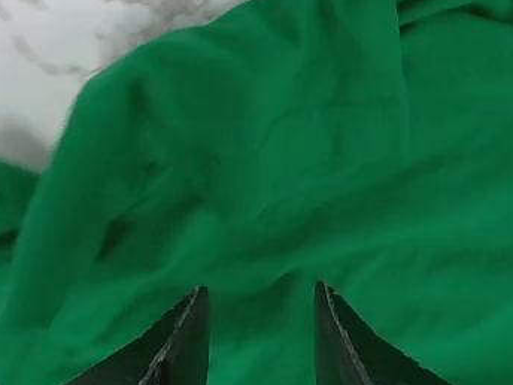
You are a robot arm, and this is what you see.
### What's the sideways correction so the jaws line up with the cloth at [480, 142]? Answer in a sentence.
Centering the tool tip on the cloth at [480, 142] calls for a sideways translation of 7.6 cm to the right.

